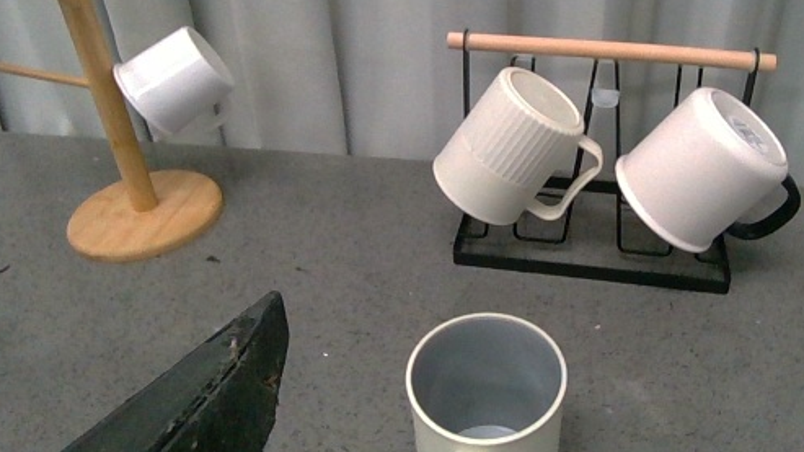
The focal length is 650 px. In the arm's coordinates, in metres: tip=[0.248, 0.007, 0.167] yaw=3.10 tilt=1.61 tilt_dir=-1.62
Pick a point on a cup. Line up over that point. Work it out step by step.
Cup: pixel (483, 423)
Spot straight below the gripper: below the picture
Error right in the picture ≈ -0.019 m
Error up in the picture ≈ 0.206 m
Picture right, in the arm's axes = (cos(yaw), sin(yaw)) = (cos(3.10), sin(3.10)) = (-0.999, 0.042)
Picture up, in the arm's axes = (-sin(yaw), cos(yaw)) = (-0.042, -0.999)
Move = error right · picture right + error up · picture up = -0.019 · (-0.999, 0.042) + 0.206 · (-0.042, -0.999) = (0.010, -0.207) m
Goal = tip + move = (0.248, 0.007) + (0.010, -0.207) = (0.258, -0.200) m
Length of the move = √(0.010² + (-0.207)²) = 0.207 m
Already lined up (within 0.02 m)? 0.207 ≥ 0.02, so no
